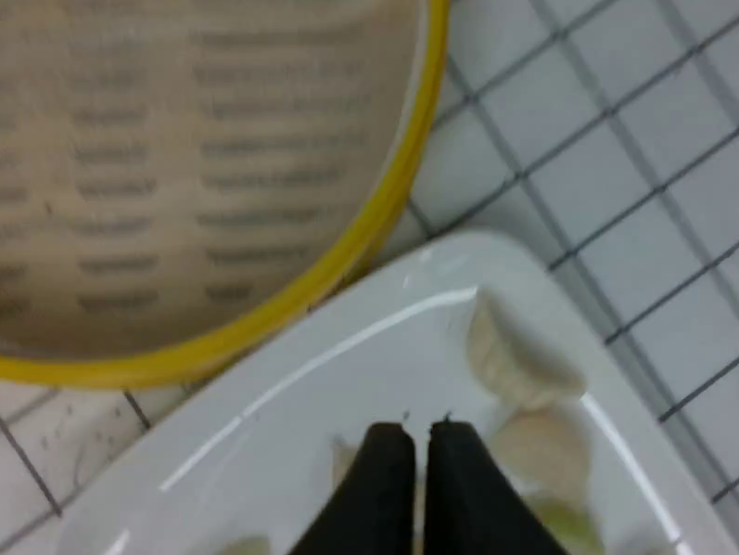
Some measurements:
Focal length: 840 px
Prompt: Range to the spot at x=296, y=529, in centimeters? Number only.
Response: 33.5

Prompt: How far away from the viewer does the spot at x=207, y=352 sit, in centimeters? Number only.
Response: 28.5

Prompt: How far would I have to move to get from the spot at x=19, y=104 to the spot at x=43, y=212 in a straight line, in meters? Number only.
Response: 0.041

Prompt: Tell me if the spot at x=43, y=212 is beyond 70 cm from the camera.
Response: nope

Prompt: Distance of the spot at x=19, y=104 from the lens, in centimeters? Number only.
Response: 31.9

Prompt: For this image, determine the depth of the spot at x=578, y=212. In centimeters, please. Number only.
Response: 36.0

